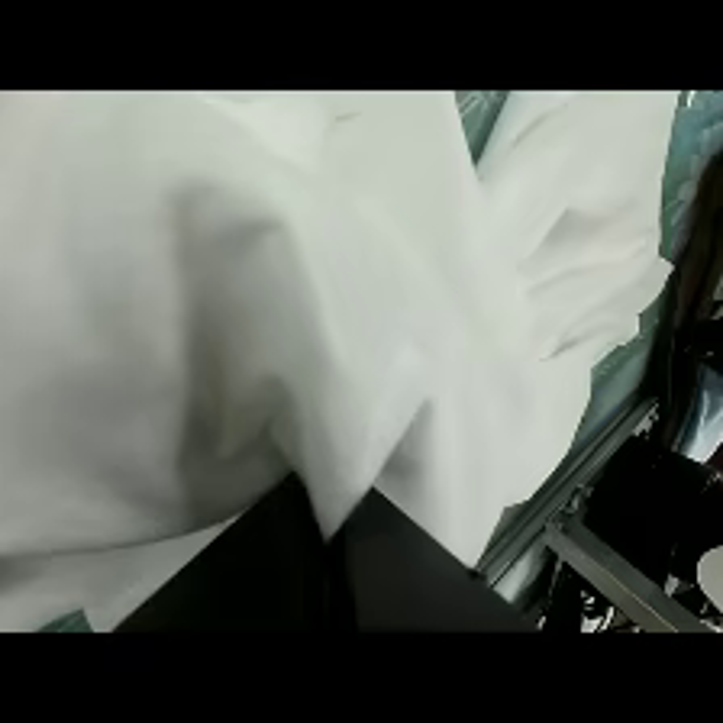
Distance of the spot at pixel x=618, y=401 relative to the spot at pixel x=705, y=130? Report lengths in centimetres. 20.3 centimetres
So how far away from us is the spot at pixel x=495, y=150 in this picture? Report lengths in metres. 0.320 metres
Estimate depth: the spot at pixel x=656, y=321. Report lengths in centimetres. 59.7 centimetres
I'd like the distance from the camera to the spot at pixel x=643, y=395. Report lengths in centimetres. 64.8 centimetres
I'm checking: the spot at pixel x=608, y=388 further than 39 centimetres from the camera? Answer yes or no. yes
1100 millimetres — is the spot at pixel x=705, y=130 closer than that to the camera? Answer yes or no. yes
